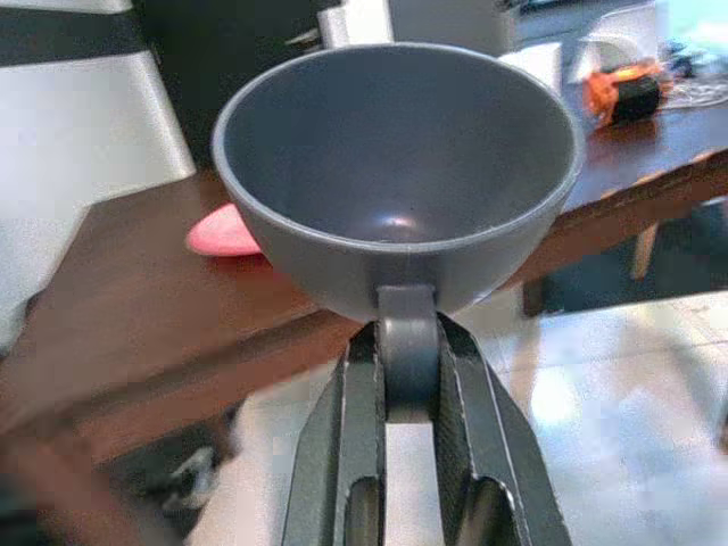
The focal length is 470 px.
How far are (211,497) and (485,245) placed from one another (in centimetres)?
110.6

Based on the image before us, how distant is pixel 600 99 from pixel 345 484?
731 mm

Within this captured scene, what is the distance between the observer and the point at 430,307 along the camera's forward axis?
95 millimetres

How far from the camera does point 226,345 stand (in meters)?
0.365

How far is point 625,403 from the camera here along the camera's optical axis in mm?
1038

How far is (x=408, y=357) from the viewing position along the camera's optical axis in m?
0.088

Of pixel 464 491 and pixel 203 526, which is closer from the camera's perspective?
pixel 464 491

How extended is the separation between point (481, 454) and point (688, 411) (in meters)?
1.167

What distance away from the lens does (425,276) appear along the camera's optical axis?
0.098 meters

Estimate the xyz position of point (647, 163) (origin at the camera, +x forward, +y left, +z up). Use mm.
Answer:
(505, -308, 120)

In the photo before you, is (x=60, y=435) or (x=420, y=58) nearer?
(x=420, y=58)

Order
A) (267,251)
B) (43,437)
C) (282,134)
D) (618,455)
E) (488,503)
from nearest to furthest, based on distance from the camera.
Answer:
(488,503)
(267,251)
(282,134)
(43,437)
(618,455)

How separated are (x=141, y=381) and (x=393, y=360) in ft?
1.063

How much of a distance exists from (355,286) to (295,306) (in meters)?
0.288

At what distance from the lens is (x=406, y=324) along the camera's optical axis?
0.091m

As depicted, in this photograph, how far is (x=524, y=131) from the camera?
135 mm

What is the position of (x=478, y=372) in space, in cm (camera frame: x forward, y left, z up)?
(8.3, -2.0, -1.8)

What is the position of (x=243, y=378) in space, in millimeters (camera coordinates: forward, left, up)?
(386, 105, -89)

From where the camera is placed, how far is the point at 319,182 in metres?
0.162

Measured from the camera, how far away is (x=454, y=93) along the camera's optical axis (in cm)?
14.8

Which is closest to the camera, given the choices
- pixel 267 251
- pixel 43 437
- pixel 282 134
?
pixel 267 251

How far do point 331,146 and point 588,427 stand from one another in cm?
105.9

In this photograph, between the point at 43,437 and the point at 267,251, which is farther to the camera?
the point at 43,437
